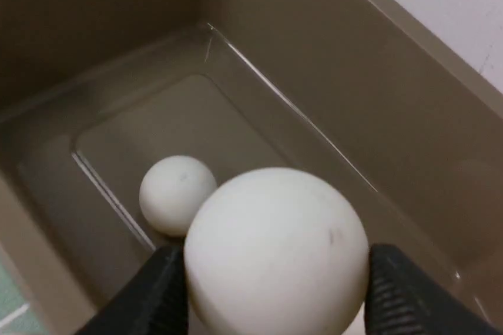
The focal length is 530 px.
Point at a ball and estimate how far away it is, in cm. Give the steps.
Position in the image: (276, 247)
Endpoints: (184, 258), (368, 258)
Size in pixels = 368 - 184 = 184 px
Real size ≈ 3.8 cm
Depth = focal length · real size / size in pixels = 530 · 3.8 / 184 = 10.9 cm
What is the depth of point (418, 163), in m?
0.306
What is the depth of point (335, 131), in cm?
33.8
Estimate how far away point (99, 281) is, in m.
0.258
